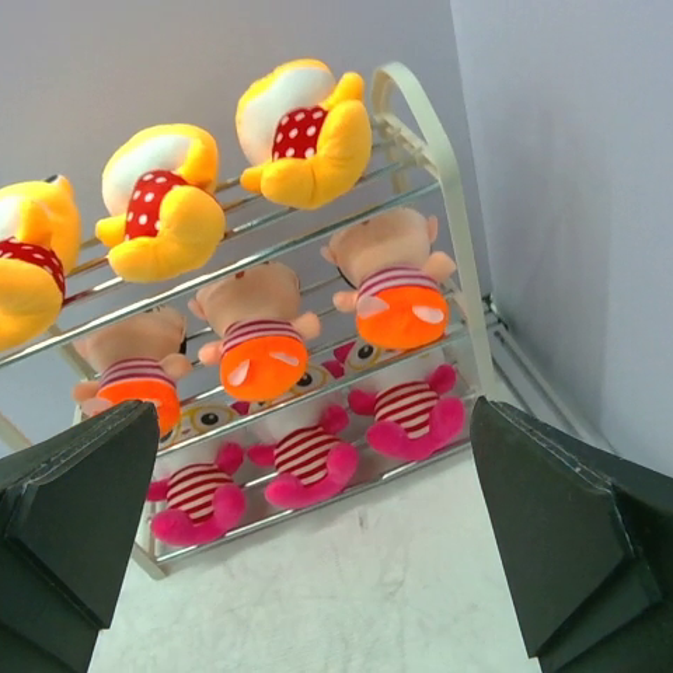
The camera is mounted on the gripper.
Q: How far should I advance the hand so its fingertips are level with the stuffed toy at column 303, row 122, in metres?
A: 0.337 metres
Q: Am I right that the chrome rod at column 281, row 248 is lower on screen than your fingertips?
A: no
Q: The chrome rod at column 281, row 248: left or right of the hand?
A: left
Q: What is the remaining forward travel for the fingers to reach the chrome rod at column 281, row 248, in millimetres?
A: 254 millimetres
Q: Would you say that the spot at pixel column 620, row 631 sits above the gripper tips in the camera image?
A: no
